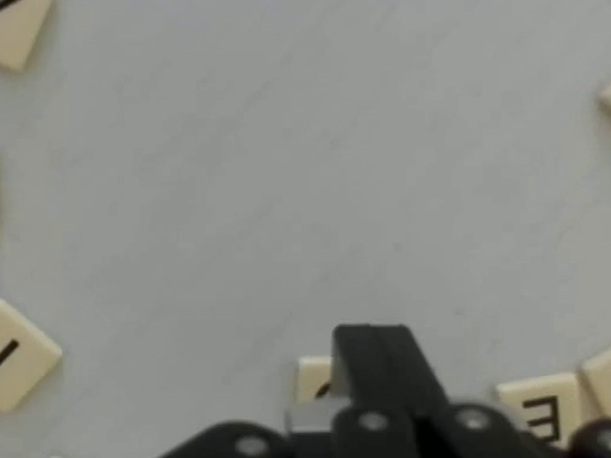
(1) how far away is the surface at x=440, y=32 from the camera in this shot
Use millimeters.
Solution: 189 millimeters
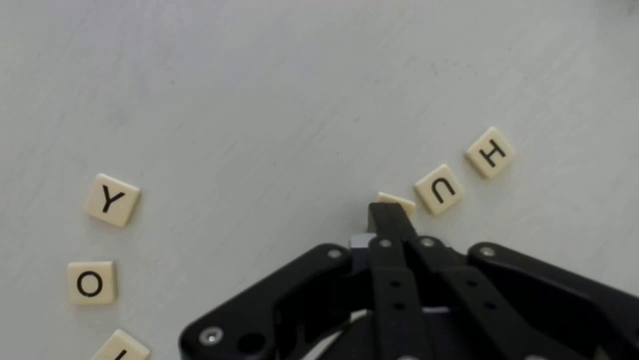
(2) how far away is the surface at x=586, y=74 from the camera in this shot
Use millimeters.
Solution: 186 millimeters
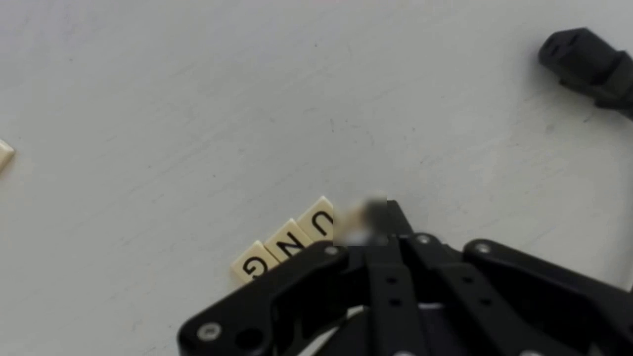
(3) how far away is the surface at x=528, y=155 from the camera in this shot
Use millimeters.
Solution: 179 millimeters
